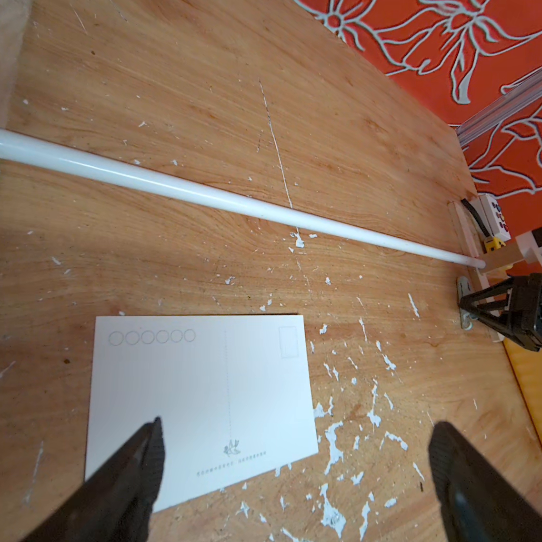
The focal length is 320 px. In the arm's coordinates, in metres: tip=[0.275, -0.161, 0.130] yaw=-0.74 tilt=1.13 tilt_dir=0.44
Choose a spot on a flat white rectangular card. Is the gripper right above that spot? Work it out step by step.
Flat white rectangular card: pixel (200, 405)
Spot straight below the gripper: (165, 444)
Gap right in the picture ≈ 0.016 m
Gap up in the picture ≈ 0.019 m
Picture right, in the arm's axes = (cos(yaw), sin(yaw)) = (cos(-0.74), sin(-0.74)) = (0.738, -0.674)
Picture up, in the arm's axes = (-sin(yaw), cos(yaw)) = (0.674, 0.738)
Move = gap right · picture right + gap up · picture up = 0.016 · (0.738, -0.674) + 0.019 · (0.674, 0.738) = (0.025, 0.003) m
Goal = tip + move = (0.275, -0.161) + (0.025, 0.003) = (0.300, -0.158) m
Distance to move = √(0.025² + 0.003²) = 0.025 m
Lined up (within 0.02 m)? 0.025 ≥ 0.02, so no
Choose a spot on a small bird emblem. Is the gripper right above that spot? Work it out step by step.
Small bird emblem: pixel (231, 446)
Spot straight below the gripper: (165, 444)
Gap right in the picture ≈ 0.040 m
Gap up in the picture ≈ 0.000 m
Picture right, in the arm's axes = (cos(yaw), sin(yaw)) = (cos(-0.74), sin(-0.74)) = (0.738, -0.674)
Picture up, in the arm's axes = (-sin(yaw), cos(yaw)) = (0.674, 0.738)
Move = gap right · picture right + gap up · picture up = 0.040 · (0.738, -0.674) + 0.000 · (0.674, 0.738) = (0.030, -0.027) m
Goal = tip + move = (0.275, -0.161) + (0.030, -0.027) = (0.305, -0.188) m
Distance to move = √(0.030² + (-0.027)²) = 0.040 m
Lined up (within 0.02 m)? 0.040 ≥ 0.02, so no
